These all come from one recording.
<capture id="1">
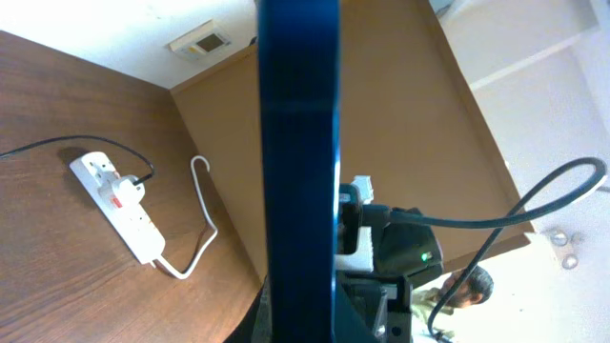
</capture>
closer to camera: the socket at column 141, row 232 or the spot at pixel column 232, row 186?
socket at column 141, row 232
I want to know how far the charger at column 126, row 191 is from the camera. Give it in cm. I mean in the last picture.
49.2
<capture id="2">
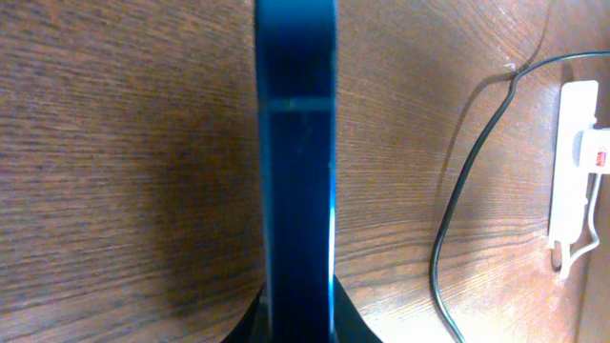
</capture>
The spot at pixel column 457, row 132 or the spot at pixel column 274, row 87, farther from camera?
spot at pixel column 457, row 132
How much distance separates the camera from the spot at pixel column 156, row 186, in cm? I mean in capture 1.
67.7
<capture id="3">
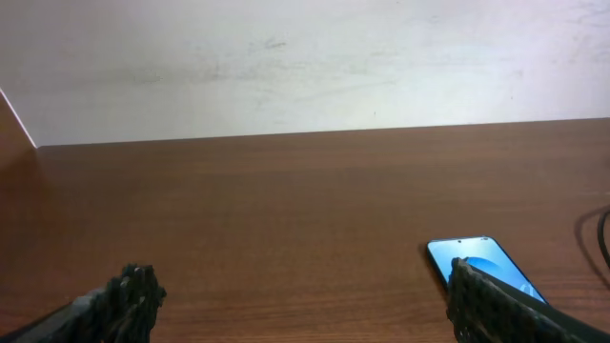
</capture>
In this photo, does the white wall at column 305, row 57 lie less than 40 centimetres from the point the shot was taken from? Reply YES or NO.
NO
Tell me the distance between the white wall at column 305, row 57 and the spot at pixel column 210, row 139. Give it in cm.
24.5
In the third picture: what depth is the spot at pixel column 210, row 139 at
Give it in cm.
61.7
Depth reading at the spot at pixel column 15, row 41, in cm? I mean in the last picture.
53.4
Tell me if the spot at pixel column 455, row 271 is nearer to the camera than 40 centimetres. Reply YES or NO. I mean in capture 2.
YES
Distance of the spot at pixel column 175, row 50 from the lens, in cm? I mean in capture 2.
9.5
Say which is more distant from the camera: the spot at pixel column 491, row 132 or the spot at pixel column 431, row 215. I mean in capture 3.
spot at pixel column 491, row 132
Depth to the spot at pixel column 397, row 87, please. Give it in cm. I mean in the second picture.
16.8
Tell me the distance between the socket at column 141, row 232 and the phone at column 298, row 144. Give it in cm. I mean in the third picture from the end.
56.7
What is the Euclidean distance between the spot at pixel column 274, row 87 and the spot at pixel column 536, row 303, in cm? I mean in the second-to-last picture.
52.0
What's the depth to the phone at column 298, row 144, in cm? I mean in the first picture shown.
5.1
